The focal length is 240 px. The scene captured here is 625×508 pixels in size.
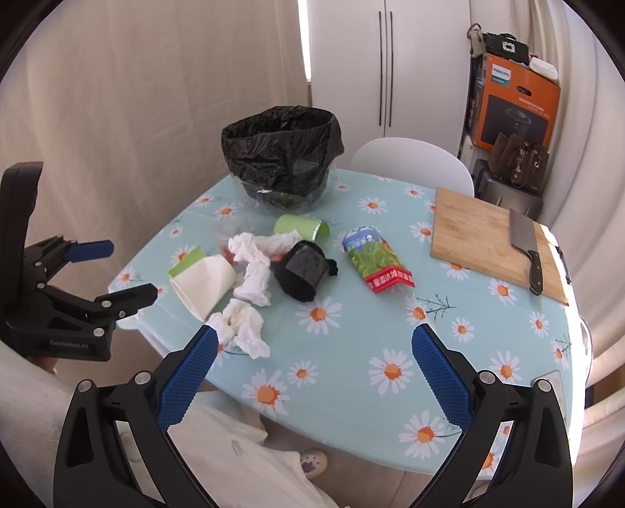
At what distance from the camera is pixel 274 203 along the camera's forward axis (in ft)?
1.494

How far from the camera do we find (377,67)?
1043mm

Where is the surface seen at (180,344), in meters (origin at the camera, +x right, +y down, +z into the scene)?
(-0.200, 0.128, 0.312)

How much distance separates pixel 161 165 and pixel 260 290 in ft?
2.063

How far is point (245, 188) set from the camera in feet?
1.536

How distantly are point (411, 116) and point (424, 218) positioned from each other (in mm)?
1120

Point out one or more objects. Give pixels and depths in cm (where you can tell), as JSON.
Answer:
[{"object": "cleaver", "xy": [524, 235]}, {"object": "cutting board", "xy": [488, 242], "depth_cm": 38.7}]

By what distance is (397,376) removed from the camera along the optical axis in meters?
0.265

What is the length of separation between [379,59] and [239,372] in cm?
158.1

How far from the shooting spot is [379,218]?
48.1cm

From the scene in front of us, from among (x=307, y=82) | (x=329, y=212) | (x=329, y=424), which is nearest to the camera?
(x=329, y=424)

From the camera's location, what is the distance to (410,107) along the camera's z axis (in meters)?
1.147

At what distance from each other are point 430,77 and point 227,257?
1438mm

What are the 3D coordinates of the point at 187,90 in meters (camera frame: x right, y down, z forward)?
(-0.428, -0.584, 0.593)

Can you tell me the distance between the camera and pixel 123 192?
535 mm

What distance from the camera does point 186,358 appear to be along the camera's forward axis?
0.079 m

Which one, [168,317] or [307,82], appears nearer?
[168,317]

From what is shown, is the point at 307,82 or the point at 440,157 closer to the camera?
the point at 440,157
